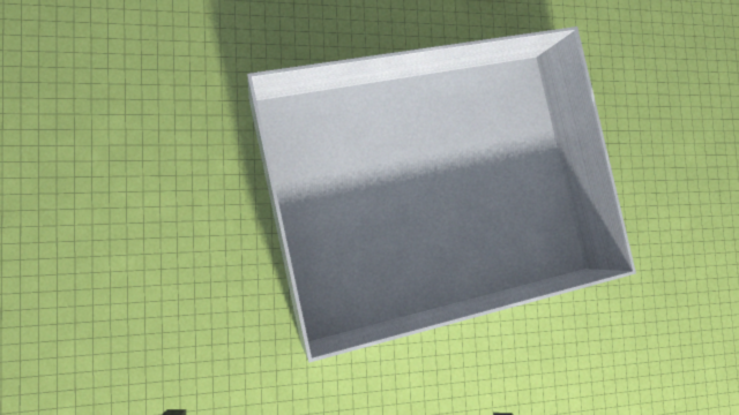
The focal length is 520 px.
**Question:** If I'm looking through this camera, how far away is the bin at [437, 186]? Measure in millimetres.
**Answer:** 472 mm

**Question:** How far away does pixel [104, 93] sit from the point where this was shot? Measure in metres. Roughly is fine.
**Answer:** 0.42 m

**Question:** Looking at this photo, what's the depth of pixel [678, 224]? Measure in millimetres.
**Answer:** 526 mm

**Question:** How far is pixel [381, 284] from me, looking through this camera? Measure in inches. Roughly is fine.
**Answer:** 18 in

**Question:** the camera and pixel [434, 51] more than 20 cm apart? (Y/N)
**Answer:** Y

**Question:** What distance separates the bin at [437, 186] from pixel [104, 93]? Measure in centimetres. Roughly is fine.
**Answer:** 29 cm

